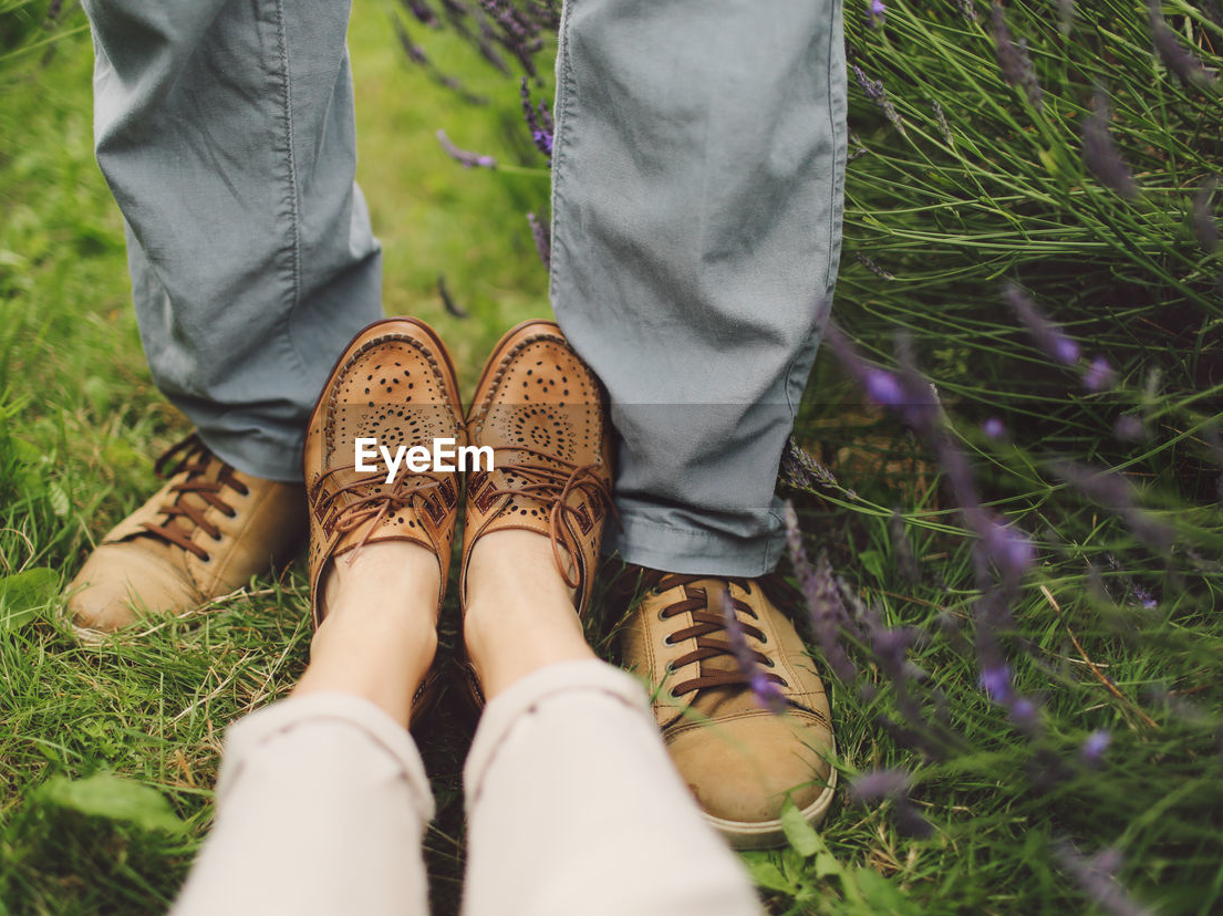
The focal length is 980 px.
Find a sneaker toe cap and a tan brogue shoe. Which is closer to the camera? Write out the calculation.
Sneaker toe cap: at (752, 766), depth ≈ 51.2 cm
Tan brogue shoe: at (391, 420), depth ≈ 62.1 cm
Comparison: 51.2 < 62.1
Answer: sneaker toe cap
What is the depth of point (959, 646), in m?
0.55
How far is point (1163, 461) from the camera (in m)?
0.56
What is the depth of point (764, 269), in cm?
52.0
